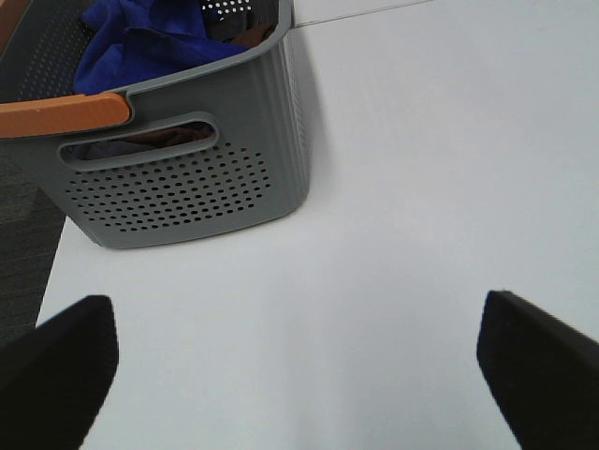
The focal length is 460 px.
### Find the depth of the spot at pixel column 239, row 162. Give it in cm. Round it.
38

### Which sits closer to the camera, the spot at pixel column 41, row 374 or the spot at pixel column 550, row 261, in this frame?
spot at pixel column 41, row 374

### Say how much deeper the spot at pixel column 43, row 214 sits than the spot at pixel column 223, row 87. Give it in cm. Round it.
133

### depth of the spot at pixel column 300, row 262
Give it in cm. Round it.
43

